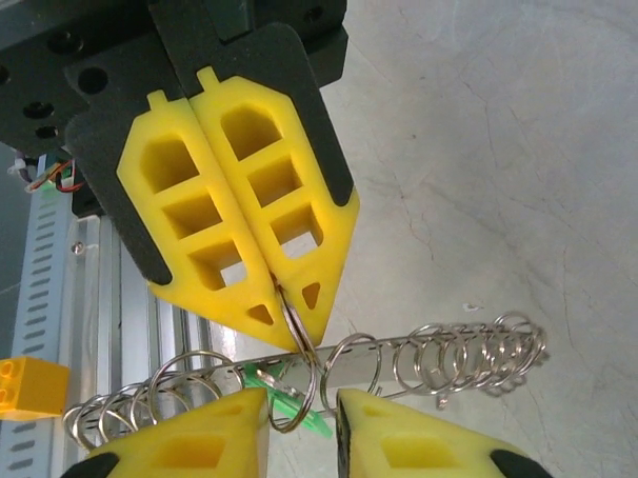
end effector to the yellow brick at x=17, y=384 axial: 11 cm.
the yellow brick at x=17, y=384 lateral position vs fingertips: 17 cm to the left.
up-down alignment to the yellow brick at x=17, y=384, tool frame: 10 cm down.
